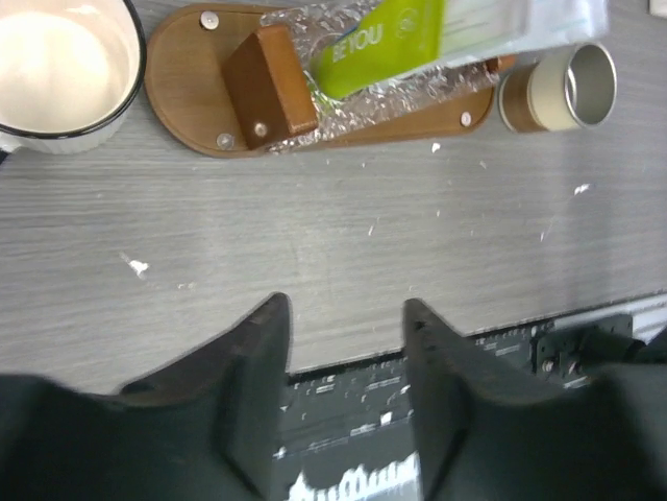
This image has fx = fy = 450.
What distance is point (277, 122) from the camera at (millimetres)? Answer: 258
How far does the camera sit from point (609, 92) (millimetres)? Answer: 420
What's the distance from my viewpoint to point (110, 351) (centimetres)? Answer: 31.7
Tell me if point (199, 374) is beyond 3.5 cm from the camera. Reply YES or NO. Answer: YES
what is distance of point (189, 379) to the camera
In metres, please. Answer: 0.080
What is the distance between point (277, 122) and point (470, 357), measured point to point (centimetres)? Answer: 20.1
